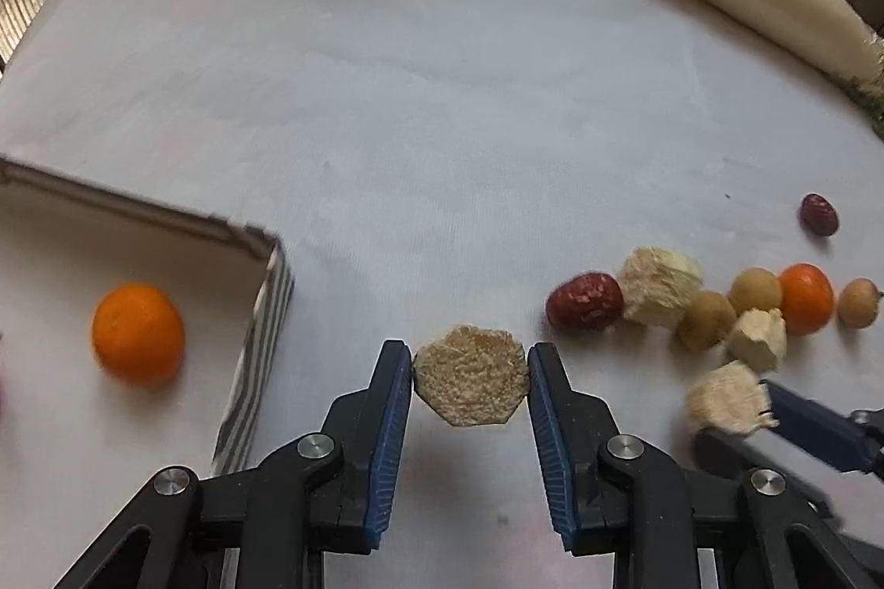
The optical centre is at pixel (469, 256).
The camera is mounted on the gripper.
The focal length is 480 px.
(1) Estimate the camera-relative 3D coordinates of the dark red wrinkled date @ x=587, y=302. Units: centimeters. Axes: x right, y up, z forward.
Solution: (4.1, -2.0, 15.8)
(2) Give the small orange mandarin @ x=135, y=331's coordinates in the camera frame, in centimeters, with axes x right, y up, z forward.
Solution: (-9.5, -2.5, 11.3)
